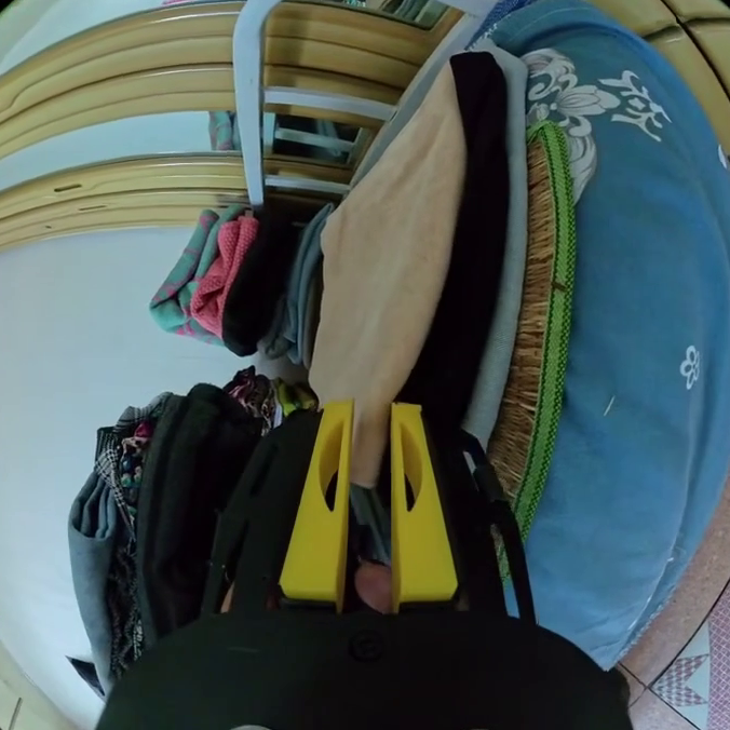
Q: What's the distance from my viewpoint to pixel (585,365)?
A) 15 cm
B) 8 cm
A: A
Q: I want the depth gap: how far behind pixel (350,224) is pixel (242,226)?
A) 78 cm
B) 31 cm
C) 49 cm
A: B
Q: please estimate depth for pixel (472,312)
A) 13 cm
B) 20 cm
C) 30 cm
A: B
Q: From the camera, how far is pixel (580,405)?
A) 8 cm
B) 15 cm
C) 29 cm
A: B
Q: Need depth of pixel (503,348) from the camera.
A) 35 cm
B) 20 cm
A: B
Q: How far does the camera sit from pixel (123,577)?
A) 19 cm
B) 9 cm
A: A
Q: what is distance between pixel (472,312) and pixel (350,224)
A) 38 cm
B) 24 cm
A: B
